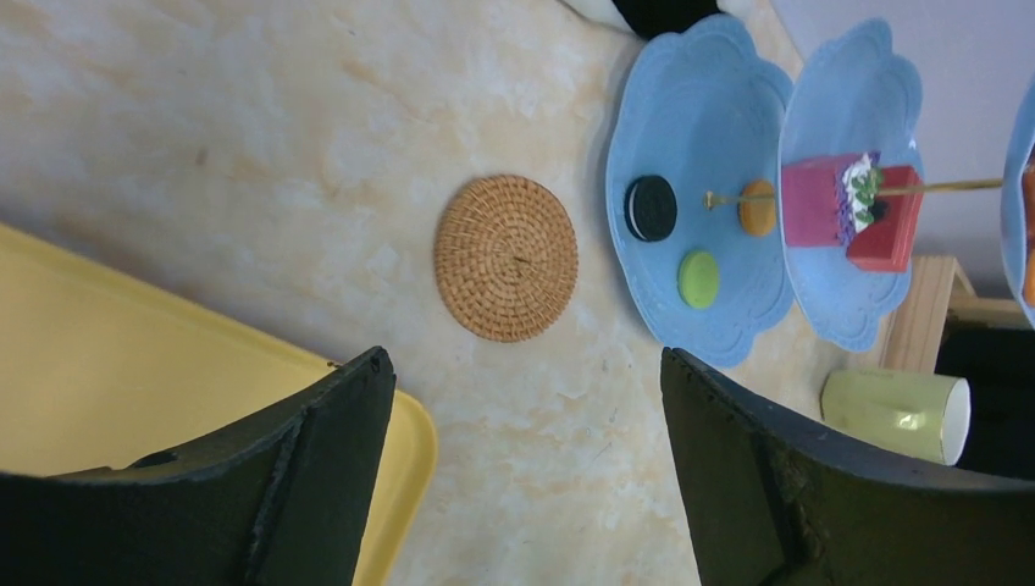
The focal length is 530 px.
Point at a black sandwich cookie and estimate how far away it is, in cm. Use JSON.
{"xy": [648, 194], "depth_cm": 36.0}
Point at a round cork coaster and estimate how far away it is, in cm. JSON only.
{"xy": [504, 238], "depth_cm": 30.4}
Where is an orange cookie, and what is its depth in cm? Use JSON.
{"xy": [756, 213], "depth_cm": 44.1}
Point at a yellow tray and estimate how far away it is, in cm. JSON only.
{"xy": [134, 371], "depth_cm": 20.5}
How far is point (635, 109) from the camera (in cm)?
35.4
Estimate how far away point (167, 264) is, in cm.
21.3
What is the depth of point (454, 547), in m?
0.302
